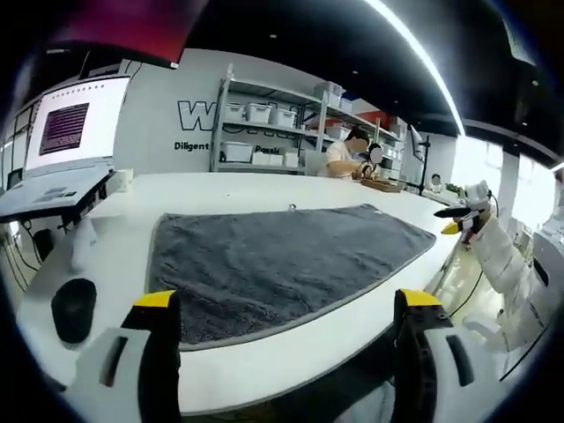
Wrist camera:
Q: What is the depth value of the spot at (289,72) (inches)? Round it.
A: 106 in
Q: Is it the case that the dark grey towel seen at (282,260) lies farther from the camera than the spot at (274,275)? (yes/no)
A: yes
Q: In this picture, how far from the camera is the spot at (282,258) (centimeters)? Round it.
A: 30 cm
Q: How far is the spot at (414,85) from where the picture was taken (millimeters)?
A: 2415 mm
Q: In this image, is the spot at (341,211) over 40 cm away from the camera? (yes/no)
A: yes
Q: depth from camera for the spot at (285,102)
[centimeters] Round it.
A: 285 cm
